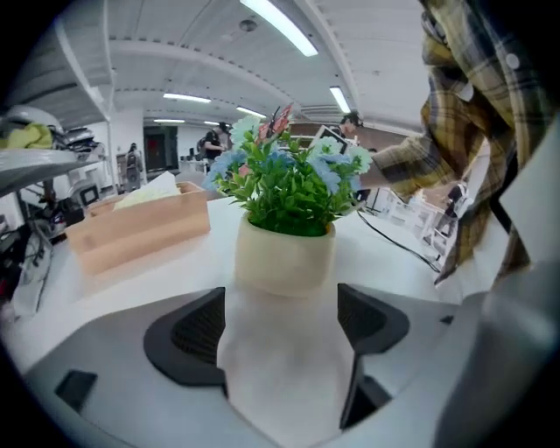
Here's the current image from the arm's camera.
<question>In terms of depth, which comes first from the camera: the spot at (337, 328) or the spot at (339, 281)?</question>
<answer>The spot at (337, 328)</answer>
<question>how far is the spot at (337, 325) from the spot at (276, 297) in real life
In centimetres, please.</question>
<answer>About 7.4 cm</answer>
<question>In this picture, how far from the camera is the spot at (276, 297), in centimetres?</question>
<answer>About 14.0 cm</answer>
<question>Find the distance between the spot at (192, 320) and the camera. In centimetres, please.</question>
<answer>About 4.9 cm</answer>
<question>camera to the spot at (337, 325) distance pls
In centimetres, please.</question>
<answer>About 11.4 cm</answer>
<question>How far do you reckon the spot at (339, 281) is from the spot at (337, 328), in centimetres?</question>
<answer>About 7.3 cm</answer>
